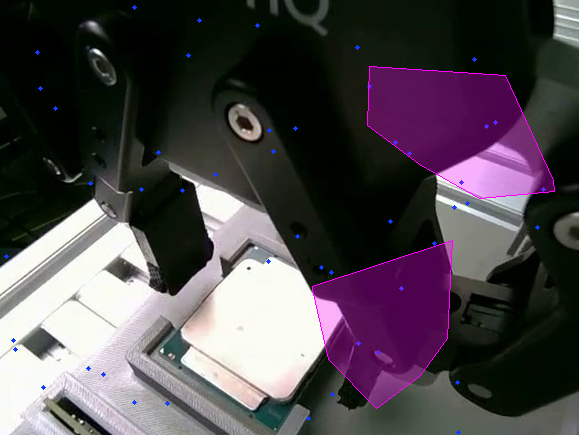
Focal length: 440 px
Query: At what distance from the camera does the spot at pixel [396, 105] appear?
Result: 0.064 m
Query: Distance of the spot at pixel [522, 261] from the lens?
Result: 0.106 m
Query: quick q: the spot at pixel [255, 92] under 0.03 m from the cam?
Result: no
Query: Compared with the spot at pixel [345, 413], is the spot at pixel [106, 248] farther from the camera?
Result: yes
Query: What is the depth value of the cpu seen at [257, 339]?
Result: 0.139 m
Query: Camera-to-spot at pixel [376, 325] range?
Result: 0.102 m
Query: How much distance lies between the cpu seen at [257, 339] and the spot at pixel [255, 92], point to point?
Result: 0.094 m
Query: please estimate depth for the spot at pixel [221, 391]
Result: 0.129 m
